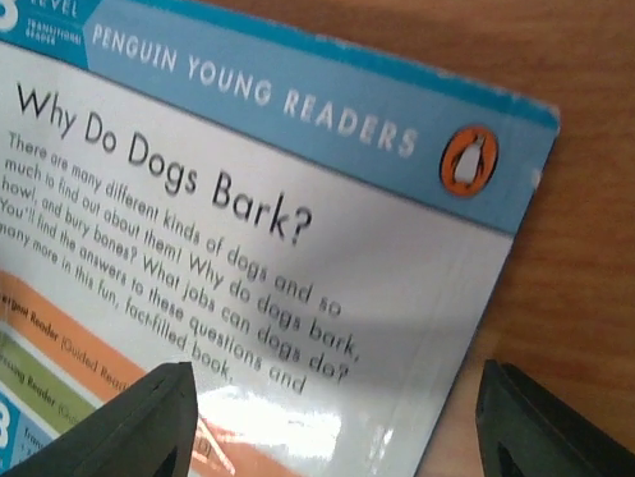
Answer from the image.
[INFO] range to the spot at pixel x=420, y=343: 94 millimeters.
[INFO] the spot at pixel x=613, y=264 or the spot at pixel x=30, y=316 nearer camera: The spot at pixel x=613, y=264.
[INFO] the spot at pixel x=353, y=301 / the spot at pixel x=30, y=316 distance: 96 millimeters.
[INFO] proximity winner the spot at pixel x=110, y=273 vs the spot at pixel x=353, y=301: The spot at pixel x=353, y=301.
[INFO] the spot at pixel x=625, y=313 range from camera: 86 millimeters.
